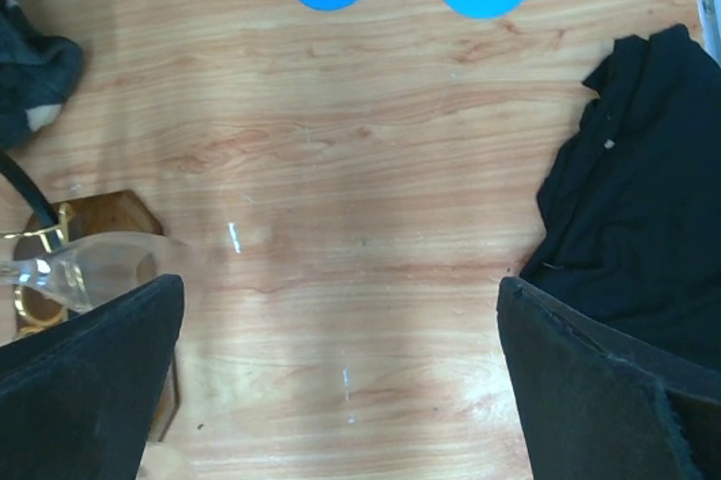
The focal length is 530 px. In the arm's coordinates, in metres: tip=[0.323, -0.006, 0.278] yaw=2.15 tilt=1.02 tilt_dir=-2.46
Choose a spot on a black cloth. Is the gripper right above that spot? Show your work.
Black cloth: pixel (668, 200)
Going straight down, the gripper lands at: (405, 296)
Offset right in the image ≈ 0.176 m
Offset up in the image ≈ 0.063 m
Image right, in the arm's axes = (cos(yaw), sin(yaw)) = (cos(2.15), sin(2.15)) = (-0.547, 0.837)
Image up, in the arm's axes = (-sin(yaw), cos(yaw)) = (-0.837, -0.547)
Move = offset right * image right + offset up * image up = 0.176 * (-0.547, 0.837) + 0.063 * (-0.837, -0.547) = (-0.149, 0.113) m
Goal = tip + move = (0.323, -0.006) + (-0.149, 0.113) = (0.174, 0.107) m
Distance to move = sqrt((-0.149)^2 + 0.113^2) = 0.187 m
Lined up (within 0.02 m)? 0.187 >= 0.02, so no
